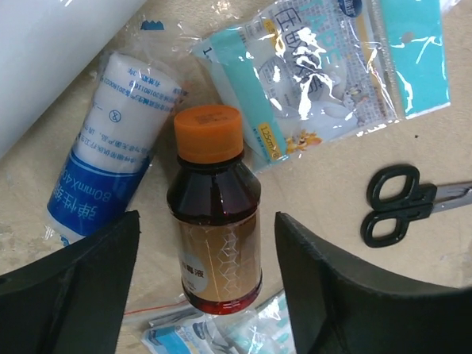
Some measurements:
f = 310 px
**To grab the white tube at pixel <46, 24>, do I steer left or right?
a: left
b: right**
a

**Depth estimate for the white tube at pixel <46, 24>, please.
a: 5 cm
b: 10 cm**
b

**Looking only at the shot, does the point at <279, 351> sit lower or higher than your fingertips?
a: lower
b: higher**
a

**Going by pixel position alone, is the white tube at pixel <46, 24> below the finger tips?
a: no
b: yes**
a

